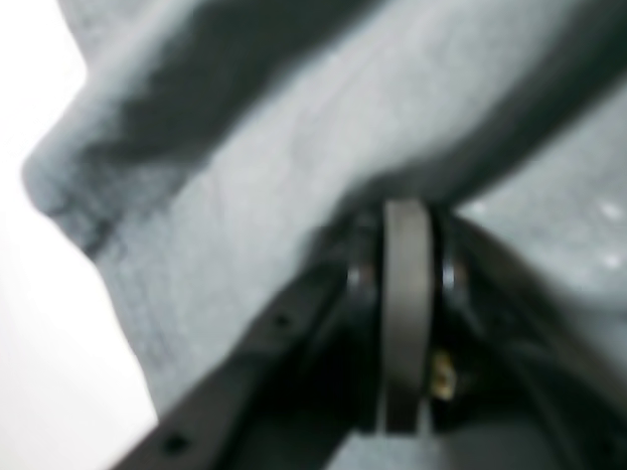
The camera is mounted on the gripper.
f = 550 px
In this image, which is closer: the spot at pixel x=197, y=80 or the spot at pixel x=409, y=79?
The spot at pixel x=409, y=79, it seems.
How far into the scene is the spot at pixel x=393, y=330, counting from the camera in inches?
Approximately 3.7 inches.
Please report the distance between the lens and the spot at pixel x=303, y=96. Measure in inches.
5.4 inches, roughly.
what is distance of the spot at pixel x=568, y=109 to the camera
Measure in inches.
Roughly 3.9 inches.
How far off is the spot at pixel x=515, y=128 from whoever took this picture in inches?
Estimated at 4.1 inches.
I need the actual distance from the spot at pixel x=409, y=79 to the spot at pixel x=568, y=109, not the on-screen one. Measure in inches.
It comes to 1.3 inches.
